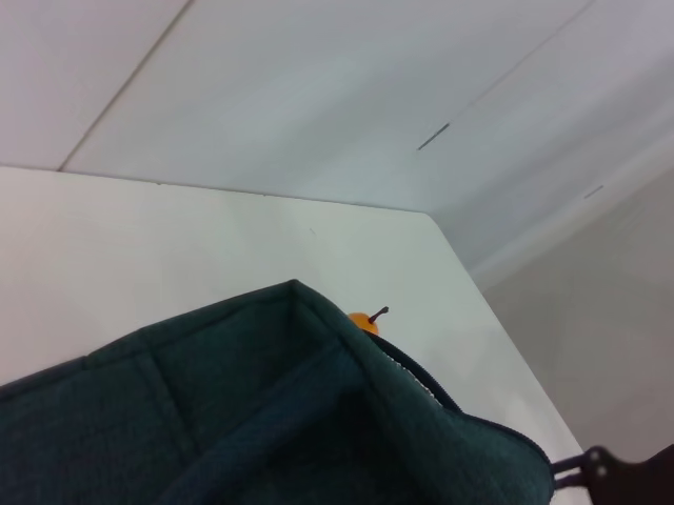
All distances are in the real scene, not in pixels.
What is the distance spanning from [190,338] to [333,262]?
25.2cm

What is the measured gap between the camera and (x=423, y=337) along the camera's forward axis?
70.2cm

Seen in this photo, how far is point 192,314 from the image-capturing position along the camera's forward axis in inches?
17.64

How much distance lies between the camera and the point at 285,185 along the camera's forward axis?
2.089ft

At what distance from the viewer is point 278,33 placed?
1.403 feet

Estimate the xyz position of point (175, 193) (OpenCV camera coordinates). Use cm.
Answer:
(-12.9, -5.2, 53.4)

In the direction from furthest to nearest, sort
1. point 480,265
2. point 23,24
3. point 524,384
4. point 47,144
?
point 480,265 → point 524,384 → point 47,144 → point 23,24

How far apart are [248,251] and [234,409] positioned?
0.629 ft

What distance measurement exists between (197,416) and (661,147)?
107.5 centimetres

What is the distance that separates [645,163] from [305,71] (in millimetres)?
956

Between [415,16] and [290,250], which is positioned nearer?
[415,16]

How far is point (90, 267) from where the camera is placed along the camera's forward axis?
42.4 cm

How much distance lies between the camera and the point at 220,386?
0.404 metres

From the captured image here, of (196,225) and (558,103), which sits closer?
(196,225)

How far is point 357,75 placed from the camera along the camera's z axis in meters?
0.516

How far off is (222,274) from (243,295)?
1.82 inches

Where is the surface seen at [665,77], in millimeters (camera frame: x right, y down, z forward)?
(443, -237, 858)

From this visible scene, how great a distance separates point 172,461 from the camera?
362mm

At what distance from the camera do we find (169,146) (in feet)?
1.595

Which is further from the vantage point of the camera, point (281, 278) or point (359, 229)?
point (359, 229)

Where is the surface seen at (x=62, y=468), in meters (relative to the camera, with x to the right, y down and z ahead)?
(-0.134, 0.107, 0.326)

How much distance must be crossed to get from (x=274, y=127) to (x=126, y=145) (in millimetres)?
123

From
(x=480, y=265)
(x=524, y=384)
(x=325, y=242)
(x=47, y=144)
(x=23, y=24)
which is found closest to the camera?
(x=23, y=24)
